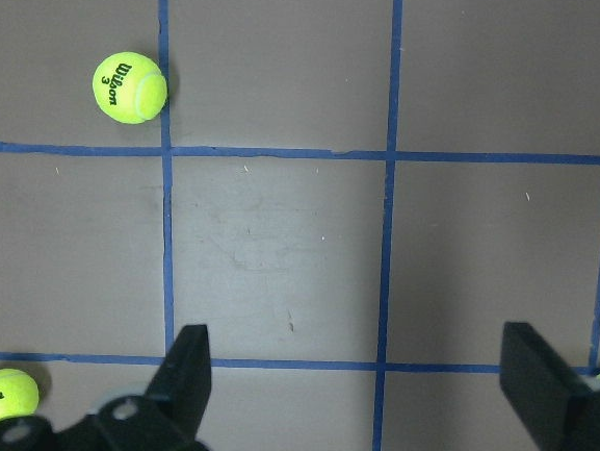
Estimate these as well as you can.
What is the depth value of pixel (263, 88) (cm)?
Looks like 50.8 centimeters.

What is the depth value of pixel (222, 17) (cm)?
Looks like 49.8 centimeters.

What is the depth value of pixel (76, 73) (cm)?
Looks like 51.5 centimeters.

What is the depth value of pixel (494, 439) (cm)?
Looks like 56.2 centimeters.

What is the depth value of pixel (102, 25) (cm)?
Looks like 50.6 centimeters.

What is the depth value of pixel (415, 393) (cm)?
Looks like 55.7 centimeters.

